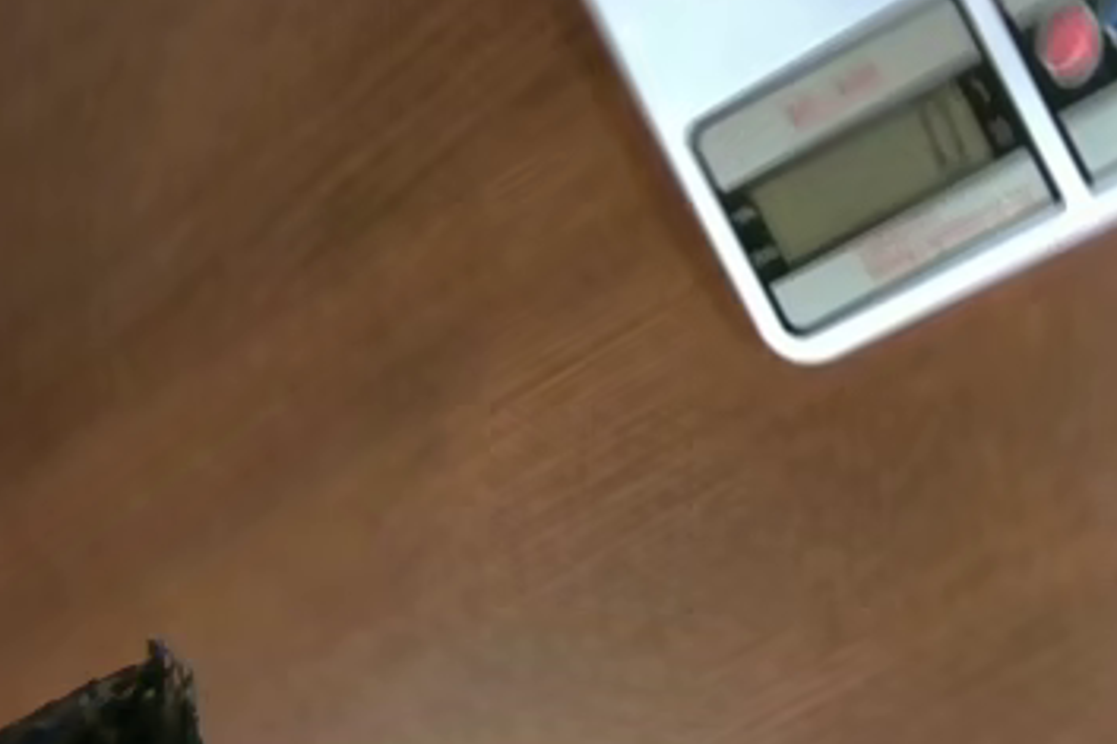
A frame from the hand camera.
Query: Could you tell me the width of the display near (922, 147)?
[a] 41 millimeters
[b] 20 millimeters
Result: b
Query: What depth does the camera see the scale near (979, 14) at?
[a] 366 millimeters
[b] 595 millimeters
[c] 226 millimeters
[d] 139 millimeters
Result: c
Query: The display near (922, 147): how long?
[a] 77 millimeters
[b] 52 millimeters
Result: b
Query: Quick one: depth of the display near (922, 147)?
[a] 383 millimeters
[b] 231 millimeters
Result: b
